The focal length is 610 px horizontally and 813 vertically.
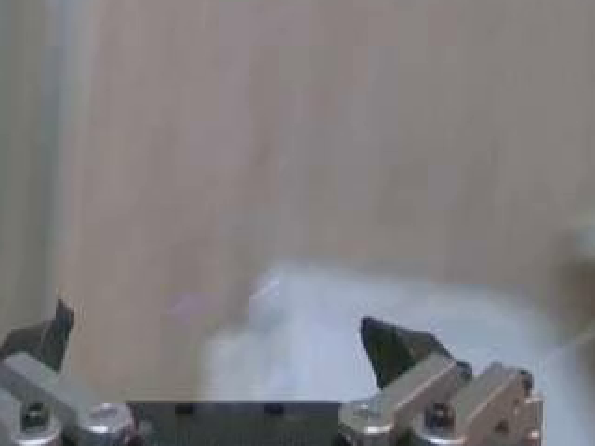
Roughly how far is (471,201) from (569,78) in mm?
223

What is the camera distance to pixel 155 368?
1072mm

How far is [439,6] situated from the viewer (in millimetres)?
1100

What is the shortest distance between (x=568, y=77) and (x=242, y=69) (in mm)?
554

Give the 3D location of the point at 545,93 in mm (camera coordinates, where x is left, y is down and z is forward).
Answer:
(-413, -168, 1108)

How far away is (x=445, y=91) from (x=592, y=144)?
0.802 ft

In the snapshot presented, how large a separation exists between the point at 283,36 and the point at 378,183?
26.3 centimetres

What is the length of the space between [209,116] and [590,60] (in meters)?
0.654

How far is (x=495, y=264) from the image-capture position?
1.171m

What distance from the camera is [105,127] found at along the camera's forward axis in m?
1.044

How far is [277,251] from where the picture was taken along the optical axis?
112.1cm

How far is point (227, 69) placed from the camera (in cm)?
107.2

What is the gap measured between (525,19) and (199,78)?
56.8cm

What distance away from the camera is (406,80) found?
1.115 meters

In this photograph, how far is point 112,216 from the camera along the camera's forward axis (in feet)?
3.452

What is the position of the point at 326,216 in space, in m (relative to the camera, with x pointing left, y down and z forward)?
(-0.043, -0.010, 1.129)

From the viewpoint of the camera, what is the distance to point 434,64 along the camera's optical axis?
3.658ft

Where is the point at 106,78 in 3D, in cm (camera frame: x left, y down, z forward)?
(34.6, -19.2, 103.9)
